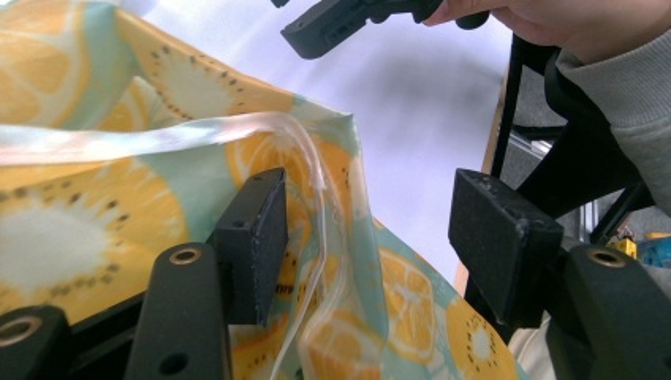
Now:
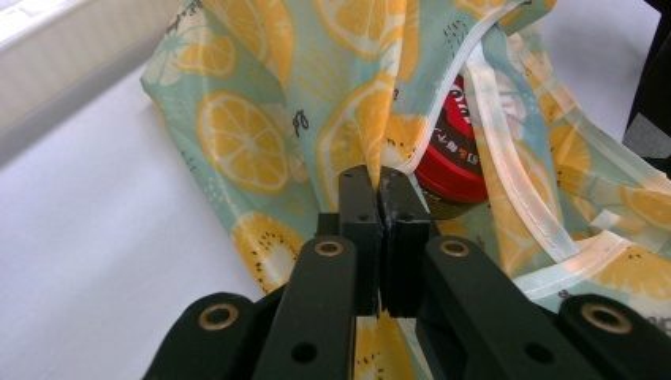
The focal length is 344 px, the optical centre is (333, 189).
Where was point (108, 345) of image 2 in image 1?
out of view
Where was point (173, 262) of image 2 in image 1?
out of view
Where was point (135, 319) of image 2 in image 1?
out of view
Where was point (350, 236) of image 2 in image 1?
on the gripper
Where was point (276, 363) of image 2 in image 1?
on the gripper
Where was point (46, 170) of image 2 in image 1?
out of view
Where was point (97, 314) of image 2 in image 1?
out of view
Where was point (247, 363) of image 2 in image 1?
on the gripper
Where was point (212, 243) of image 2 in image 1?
out of view
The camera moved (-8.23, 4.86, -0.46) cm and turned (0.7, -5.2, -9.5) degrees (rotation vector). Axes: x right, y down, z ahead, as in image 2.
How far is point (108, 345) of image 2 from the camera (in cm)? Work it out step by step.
In image 1: out of view, so can't triangulate
Depth ~ 13.0 cm
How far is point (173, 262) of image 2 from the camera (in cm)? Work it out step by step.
In image 1: out of view, so can't triangulate
Depth ~ 14.8 cm
